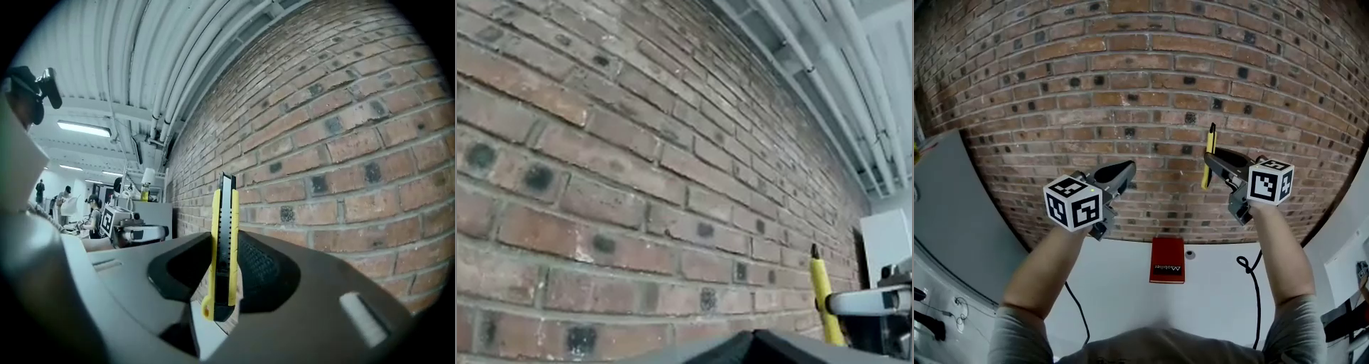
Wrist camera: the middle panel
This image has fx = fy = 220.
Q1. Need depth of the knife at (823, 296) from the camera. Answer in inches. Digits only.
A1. 7.3

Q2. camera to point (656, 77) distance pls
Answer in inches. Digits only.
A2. 18.3

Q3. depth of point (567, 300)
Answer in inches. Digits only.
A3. 9.3

